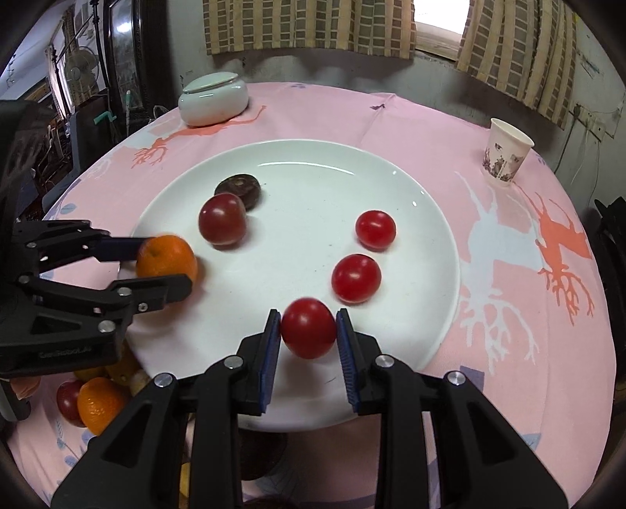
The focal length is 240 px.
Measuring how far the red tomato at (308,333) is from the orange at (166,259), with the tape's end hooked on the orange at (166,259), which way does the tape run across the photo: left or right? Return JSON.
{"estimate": "right"}
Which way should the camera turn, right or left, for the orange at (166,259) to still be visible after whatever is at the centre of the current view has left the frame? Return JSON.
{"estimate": "left"}
